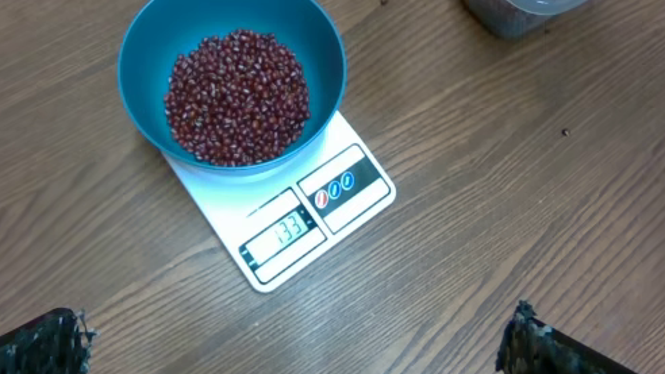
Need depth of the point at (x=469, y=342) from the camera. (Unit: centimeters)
about 38.4 cm
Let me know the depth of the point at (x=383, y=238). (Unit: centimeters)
about 40.0 cm
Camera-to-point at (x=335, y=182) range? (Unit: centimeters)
about 38.8 cm
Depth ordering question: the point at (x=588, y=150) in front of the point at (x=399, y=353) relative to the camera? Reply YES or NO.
NO
